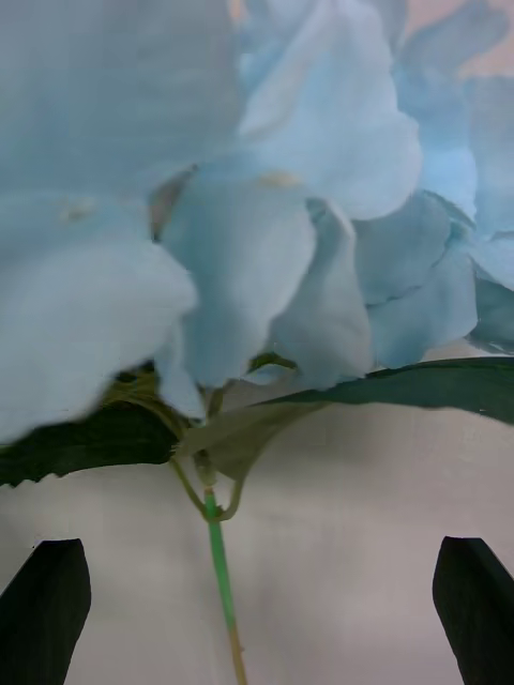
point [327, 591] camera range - 138 millimeters
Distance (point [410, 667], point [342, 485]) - 64 millimeters
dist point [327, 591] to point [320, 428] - 55 millimeters
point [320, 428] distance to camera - 135 millimeters
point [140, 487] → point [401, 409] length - 91 millimeters
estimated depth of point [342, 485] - 135 millimeters
